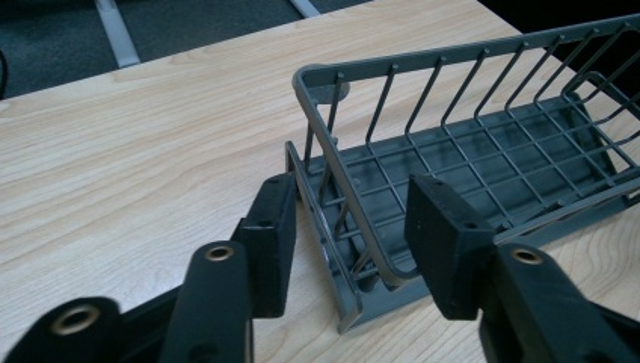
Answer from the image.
<question>How far does the camera sit from the spot at (121, 31), in metres?</question>
<answer>1.173 m, roughly.</answer>
<question>Where in the image do you see the basket, and how far from the camera (in metres)?</question>
<answer>(468, 142), 0.249 m</answer>
<question>Of the two, the spot at (270, 344) and the spot at (70, 41), which is closest to the camera?</question>
<answer>That would be the spot at (270, 344).</answer>
